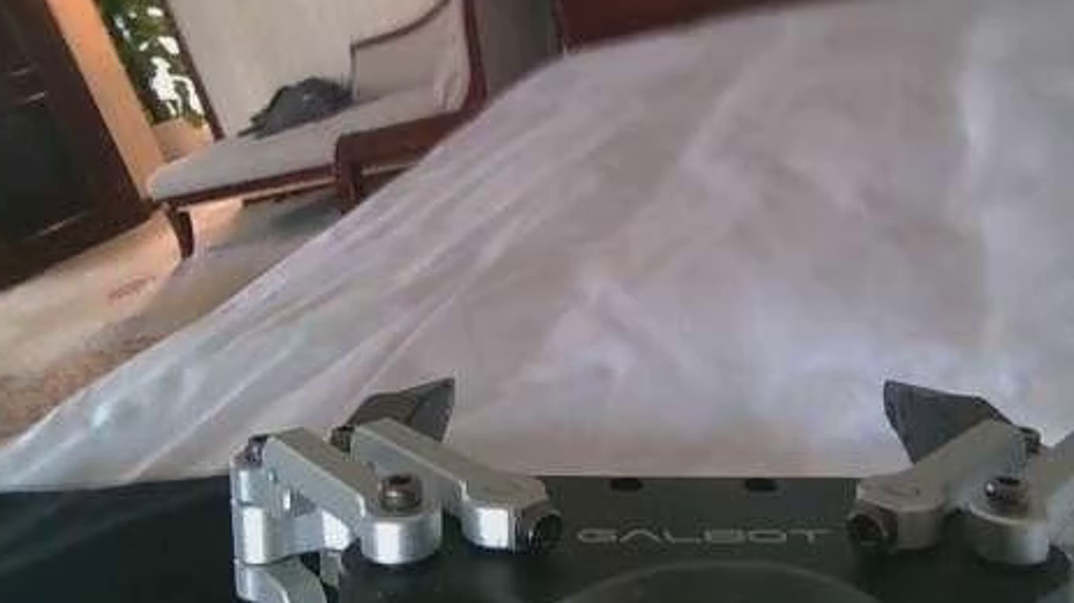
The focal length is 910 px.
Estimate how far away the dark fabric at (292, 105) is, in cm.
407.2
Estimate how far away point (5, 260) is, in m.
4.33
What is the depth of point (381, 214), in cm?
106.3
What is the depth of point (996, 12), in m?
1.10
